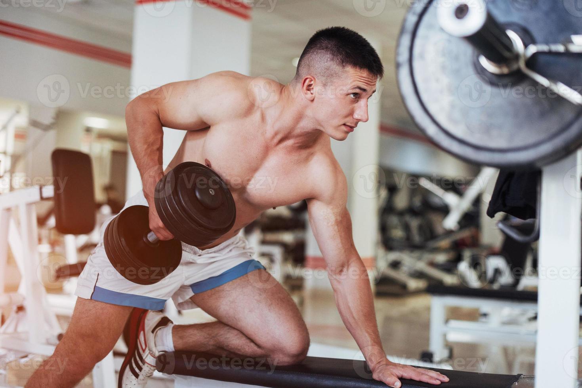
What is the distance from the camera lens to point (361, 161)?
262 inches

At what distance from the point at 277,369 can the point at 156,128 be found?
2.76 feet

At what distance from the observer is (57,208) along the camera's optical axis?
3088mm

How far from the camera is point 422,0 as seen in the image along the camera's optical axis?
4.20ft

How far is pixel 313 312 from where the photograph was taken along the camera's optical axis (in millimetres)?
5418

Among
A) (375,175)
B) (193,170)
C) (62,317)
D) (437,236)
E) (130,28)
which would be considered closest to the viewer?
(193,170)

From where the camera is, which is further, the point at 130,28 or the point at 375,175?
the point at 375,175

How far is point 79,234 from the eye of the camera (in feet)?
10.4

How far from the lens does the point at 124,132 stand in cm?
748

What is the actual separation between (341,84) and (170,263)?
750mm

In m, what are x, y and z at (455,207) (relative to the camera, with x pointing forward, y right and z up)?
(7.52, 2.23, -0.18)

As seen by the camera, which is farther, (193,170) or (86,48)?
(86,48)

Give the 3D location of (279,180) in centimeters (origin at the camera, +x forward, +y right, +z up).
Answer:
(182, -4, 4)

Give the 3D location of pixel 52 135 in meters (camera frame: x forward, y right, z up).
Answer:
(5.95, -2.56, 0.63)

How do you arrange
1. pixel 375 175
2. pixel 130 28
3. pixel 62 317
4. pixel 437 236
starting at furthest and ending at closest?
pixel 437 236 > pixel 375 175 > pixel 130 28 > pixel 62 317

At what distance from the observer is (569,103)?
119 centimetres

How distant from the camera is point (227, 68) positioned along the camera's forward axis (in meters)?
3.68

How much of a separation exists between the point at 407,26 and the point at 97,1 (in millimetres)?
4664

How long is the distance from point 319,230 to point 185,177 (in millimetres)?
518

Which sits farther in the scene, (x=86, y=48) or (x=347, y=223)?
(x=86, y=48)

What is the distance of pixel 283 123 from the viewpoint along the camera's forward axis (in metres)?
1.76

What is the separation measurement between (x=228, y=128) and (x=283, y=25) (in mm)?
4228

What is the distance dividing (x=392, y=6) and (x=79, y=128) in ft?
12.4
